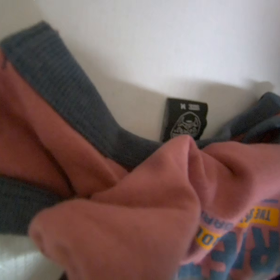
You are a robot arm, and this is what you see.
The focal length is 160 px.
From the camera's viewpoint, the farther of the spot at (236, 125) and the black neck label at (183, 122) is the spot at (236, 125).
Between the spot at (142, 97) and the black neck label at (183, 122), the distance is 3.7 centimetres.
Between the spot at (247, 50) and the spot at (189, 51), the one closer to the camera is the spot at (189, 51).
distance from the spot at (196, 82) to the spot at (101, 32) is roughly 6.9 centimetres
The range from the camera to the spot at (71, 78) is 6.2 centimetres.
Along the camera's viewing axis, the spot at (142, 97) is 9.0 centimetres out.
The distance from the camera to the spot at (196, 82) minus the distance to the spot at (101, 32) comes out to 4.2 centimetres.
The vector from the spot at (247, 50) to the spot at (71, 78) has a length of 13.4 centimetres.
